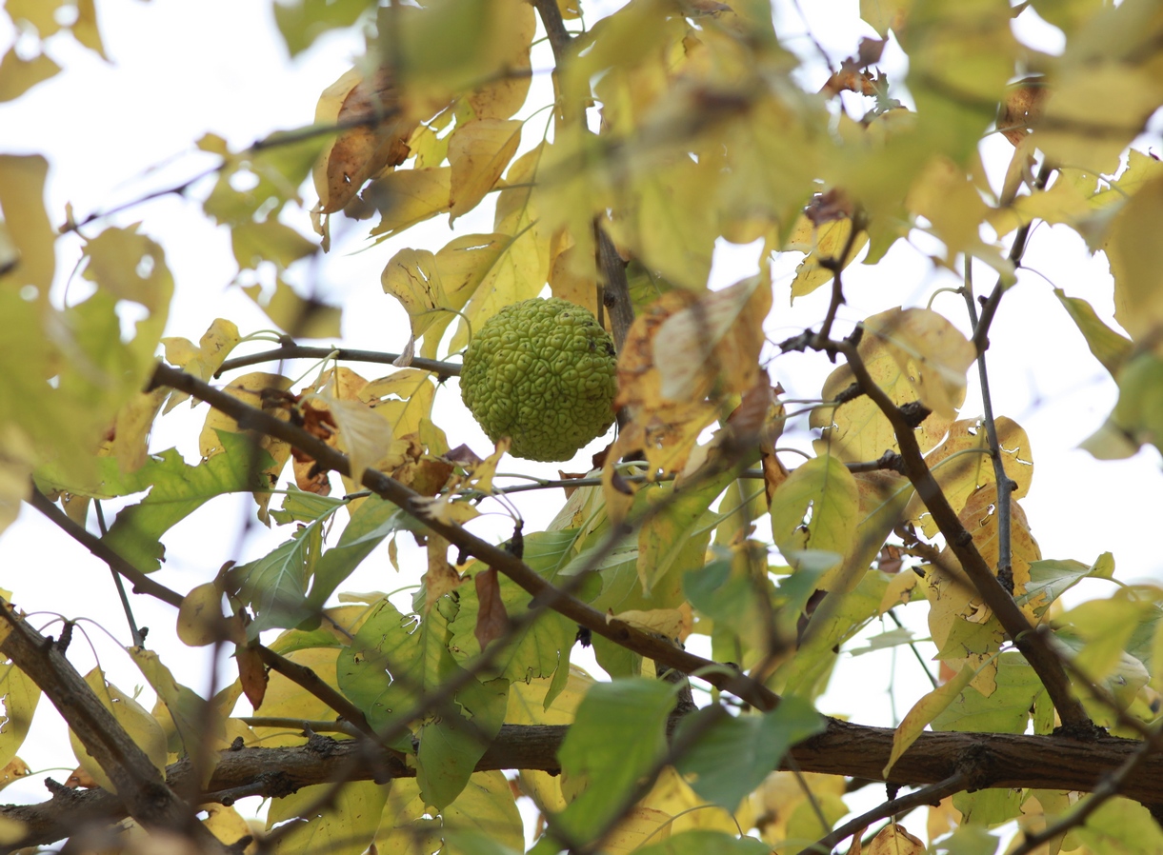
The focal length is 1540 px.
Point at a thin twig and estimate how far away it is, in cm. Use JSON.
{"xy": [972, 554], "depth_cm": 92.4}
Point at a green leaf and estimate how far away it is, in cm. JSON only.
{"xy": [403, 685], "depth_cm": 98.6}
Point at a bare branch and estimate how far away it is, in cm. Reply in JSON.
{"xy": [337, 355], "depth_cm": 111.6}
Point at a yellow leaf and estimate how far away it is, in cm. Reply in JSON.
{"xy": [511, 252], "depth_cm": 121.8}
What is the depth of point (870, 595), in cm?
102.0
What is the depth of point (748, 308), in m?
0.76
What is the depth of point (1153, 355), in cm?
67.2
